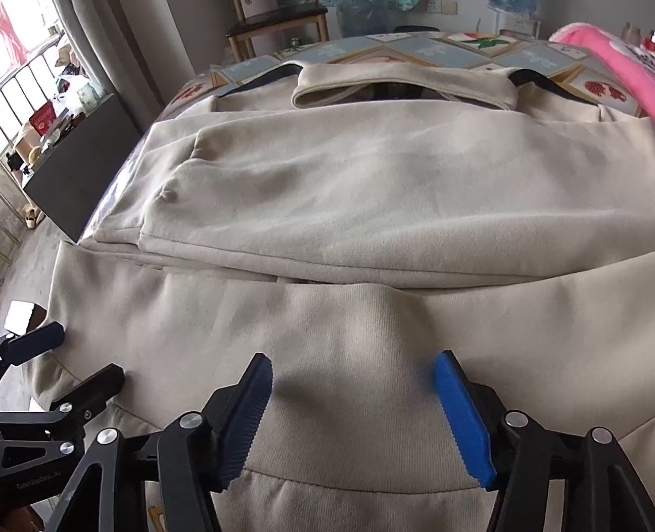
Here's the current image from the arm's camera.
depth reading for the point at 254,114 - 25.7 cm
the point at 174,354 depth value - 14.2 cm
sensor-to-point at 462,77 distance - 20.9 cm
